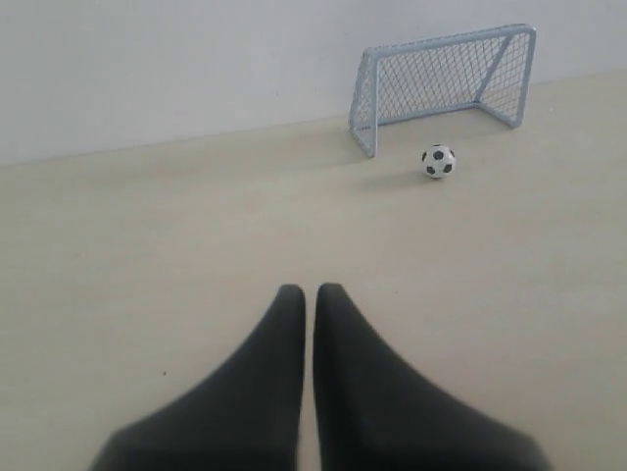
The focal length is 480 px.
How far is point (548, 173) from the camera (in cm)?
51.8
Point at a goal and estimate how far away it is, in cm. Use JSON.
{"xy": [480, 69], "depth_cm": 66.2}
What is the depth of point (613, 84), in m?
0.709
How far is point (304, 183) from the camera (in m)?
0.544
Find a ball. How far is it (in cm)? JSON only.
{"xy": [438, 159], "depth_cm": 52.3}
